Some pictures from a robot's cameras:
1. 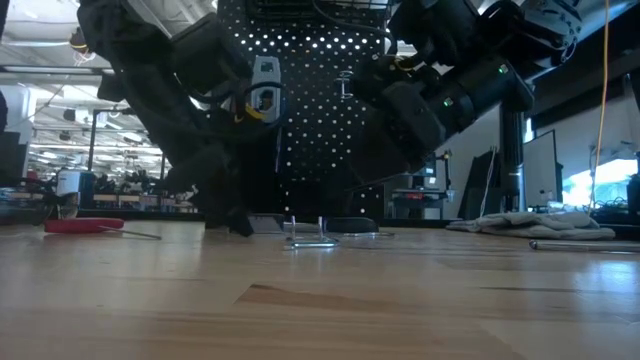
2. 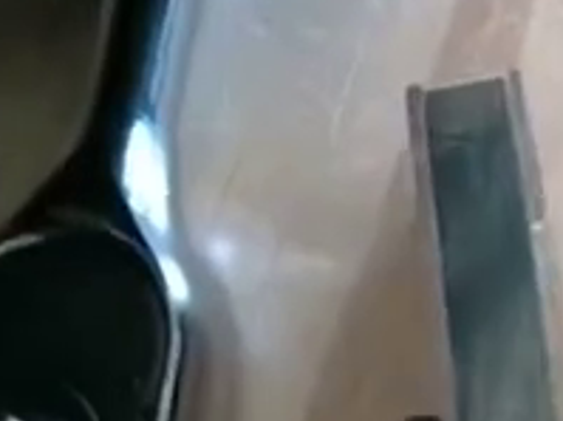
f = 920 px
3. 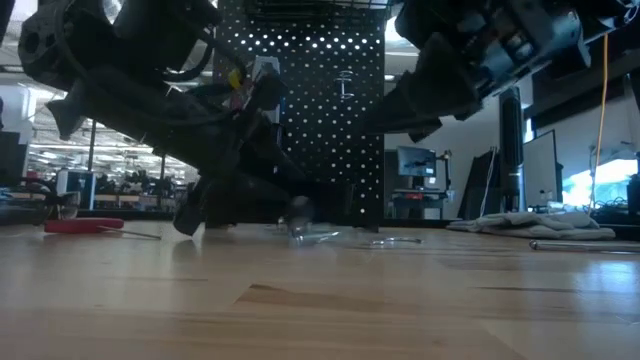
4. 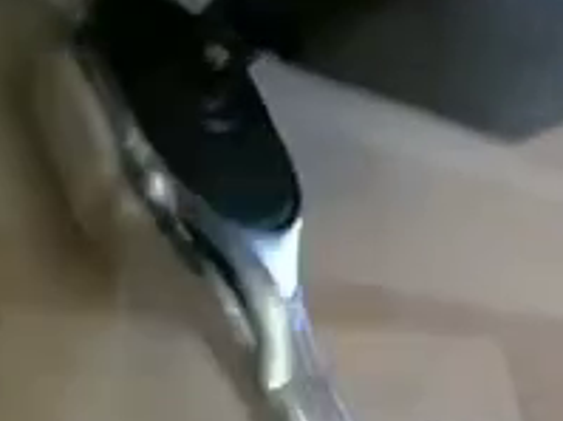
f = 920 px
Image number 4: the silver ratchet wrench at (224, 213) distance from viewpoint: 13.8 centimeters.
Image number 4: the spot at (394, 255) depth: 19.1 centimeters.
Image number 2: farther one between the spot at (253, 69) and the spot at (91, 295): The spot at (253, 69).
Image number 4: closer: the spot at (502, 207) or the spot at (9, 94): The spot at (9, 94).
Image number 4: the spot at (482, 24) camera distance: 14.2 centimeters.
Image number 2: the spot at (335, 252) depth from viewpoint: 12.5 centimeters.
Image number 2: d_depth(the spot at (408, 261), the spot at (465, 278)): 2.1 centimeters.
